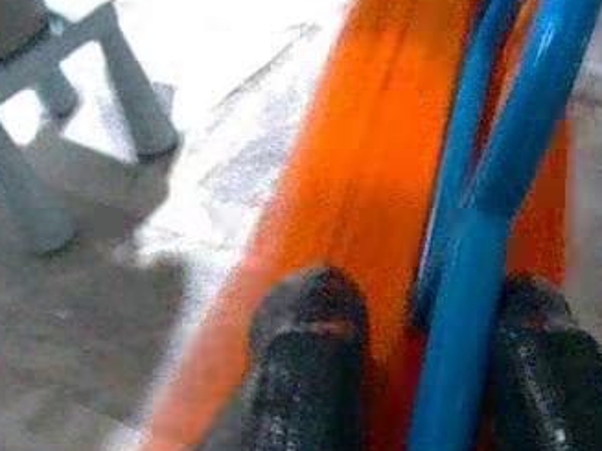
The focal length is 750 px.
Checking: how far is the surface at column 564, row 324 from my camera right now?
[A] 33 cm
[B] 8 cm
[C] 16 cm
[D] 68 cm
B
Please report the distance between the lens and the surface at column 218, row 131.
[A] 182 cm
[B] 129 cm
B
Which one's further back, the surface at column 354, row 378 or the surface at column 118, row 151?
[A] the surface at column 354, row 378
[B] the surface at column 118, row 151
B
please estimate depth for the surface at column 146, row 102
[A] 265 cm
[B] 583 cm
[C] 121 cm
C
